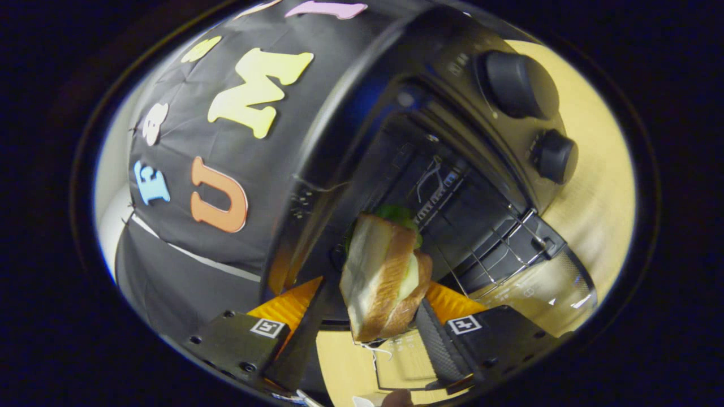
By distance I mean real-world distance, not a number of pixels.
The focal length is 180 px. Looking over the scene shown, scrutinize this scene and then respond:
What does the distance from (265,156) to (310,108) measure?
217mm

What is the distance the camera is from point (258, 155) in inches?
18.77

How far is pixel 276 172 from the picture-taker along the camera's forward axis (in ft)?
1.674

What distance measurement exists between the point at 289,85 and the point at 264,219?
0.525 m

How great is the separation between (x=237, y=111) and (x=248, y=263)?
70.6 centimetres

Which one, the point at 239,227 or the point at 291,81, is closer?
the point at 291,81

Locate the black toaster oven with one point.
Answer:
[340, 112]

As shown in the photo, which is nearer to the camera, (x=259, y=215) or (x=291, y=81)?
(x=291, y=81)

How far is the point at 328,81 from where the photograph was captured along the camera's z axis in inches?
15.95

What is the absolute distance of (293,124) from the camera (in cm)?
45.5

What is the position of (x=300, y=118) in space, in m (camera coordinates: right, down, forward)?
(-0.196, -0.295, 0.451)

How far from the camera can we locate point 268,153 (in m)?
0.481

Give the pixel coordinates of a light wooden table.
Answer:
[594,198]

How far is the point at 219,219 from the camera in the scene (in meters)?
0.537

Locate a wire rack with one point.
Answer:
[500,249]

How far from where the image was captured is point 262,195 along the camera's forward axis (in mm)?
533

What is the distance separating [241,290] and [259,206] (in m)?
0.491

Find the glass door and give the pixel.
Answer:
[543, 288]

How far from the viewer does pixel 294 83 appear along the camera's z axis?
0.391m

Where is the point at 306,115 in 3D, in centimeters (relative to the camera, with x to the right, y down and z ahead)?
(-17.8, -30.5, 44.8)
